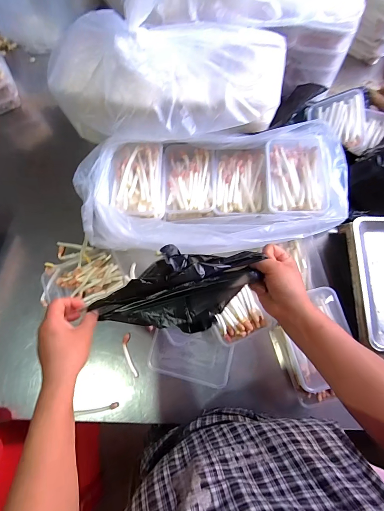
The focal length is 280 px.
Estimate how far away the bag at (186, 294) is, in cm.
42.4
